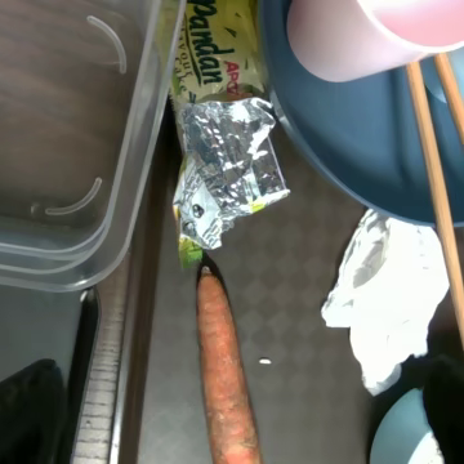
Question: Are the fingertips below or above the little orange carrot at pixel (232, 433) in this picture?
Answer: above

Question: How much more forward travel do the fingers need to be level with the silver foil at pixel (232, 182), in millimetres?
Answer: roughly 144 millimetres

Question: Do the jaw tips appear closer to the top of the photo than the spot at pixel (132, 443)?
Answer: yes

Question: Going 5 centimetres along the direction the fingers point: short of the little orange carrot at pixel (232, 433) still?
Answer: yes

